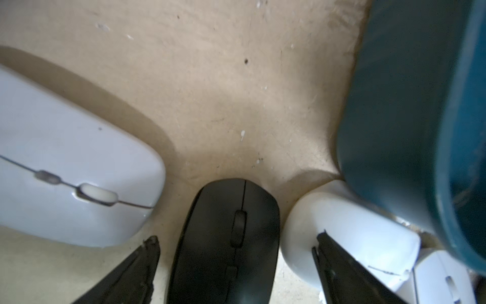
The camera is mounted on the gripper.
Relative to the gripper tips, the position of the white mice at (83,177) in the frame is higher.
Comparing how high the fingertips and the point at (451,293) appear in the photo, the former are higher.
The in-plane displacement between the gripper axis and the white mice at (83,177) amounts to 0.071 m to the left and 0.043 m up.
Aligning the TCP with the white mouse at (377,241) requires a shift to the right.
